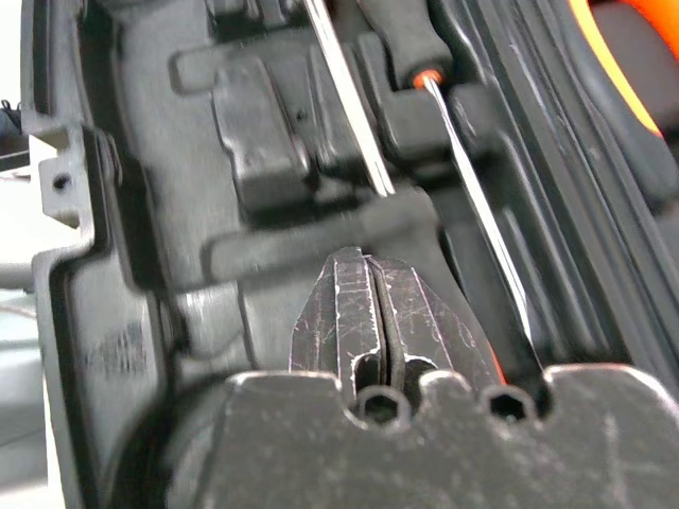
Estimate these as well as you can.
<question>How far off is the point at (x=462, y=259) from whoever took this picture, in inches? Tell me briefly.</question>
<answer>Along the camera's viewing axis, the point at (x=462, y=259) is 4.6 in out.</answer>
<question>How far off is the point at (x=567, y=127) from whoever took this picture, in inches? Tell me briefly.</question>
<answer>Along the camera's viewing axis, the point at (x=567, y=127) is 4.6 in out.</answer>
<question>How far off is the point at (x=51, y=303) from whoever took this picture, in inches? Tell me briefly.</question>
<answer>Along the camera's viewing axis, the point at (x=51, y=303) is 4.1 in out.</answer>
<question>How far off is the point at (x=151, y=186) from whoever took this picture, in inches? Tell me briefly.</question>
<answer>Along the camera's viewing axis, the point at (x=151, y=186) is 5.3 in out.</answer>
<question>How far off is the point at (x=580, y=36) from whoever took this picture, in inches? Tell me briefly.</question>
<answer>Along the camera's viewing axis, the point at (x=580, y=36) is 4.9 in out.</answer>
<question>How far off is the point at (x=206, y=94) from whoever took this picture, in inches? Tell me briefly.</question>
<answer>Along the camera's viewing axis, the point at (x=206, y=94) is 5.7 in out.</answer>
